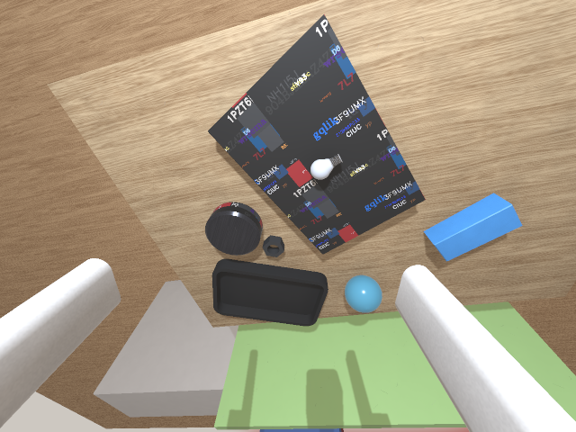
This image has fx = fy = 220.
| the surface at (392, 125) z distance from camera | 27.7 centimetres. |
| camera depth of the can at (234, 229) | 33.1 centimetres. |
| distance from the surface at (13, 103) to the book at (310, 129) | 172.6 centimetres. |
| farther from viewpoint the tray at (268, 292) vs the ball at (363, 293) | The tray. |
